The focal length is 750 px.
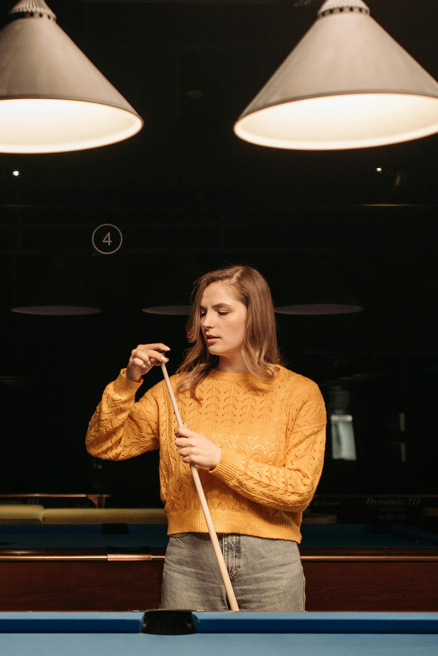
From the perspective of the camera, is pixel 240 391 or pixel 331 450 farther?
pixel 331 450

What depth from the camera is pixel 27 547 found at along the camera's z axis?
319 cm

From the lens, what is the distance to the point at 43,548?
2.88 metres

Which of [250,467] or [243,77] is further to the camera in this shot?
[243,77]

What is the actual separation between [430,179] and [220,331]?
13.2 feet

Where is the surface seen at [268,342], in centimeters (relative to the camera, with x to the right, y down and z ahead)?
(15, 4, 235)

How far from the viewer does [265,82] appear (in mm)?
4011

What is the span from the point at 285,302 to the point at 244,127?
2.77 metres

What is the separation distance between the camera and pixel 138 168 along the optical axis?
555cm

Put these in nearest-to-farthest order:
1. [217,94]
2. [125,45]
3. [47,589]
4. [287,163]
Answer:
[47,589] < [125,45] < [217,94] < [287,163]

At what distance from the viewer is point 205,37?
366 centimetres

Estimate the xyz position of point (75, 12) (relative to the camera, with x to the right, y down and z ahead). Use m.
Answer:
(-0.66, -1.44, 3.50)

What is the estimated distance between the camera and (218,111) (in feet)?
15.0

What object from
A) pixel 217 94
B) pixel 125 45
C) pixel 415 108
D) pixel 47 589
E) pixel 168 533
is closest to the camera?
pixel 415 108

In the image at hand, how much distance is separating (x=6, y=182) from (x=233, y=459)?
404 centimetres

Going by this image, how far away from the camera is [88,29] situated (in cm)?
359

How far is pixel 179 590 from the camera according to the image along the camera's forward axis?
2.09m

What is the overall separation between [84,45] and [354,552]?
2.55m

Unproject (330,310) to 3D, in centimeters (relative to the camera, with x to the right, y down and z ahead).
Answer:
(72, -11, 485)

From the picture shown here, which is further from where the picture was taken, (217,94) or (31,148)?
(217,94)

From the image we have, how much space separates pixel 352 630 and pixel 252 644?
0.83ft

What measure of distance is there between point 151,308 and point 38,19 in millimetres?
2923

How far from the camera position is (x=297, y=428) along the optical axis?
7.28 feet
